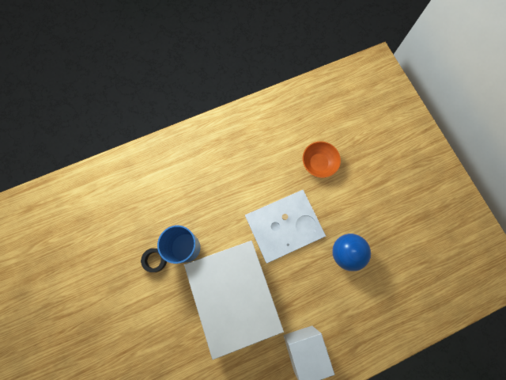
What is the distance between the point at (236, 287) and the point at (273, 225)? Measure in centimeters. 16.0
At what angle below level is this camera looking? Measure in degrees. 76
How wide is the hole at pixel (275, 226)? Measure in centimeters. 1.9
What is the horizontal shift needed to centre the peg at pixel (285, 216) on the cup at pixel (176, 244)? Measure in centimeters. 21.4
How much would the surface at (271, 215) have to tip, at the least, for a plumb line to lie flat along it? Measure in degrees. 90
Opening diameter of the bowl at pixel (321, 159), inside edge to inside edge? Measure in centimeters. 7.7
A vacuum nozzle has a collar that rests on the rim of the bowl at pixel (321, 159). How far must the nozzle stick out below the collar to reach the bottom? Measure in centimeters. 2.2
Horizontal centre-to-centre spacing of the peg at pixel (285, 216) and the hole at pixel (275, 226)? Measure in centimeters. 2.8
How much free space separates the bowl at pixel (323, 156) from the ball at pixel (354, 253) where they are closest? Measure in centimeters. 12.5
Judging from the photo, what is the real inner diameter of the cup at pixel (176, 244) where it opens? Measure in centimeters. 6.2
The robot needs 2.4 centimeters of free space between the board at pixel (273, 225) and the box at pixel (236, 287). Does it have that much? Nope.
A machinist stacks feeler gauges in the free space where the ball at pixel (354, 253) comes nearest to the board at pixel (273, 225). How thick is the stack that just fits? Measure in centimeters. 2.5
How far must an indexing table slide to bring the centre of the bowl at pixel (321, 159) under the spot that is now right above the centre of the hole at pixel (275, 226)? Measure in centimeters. 17.4
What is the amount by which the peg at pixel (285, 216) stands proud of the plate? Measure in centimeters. 0.6
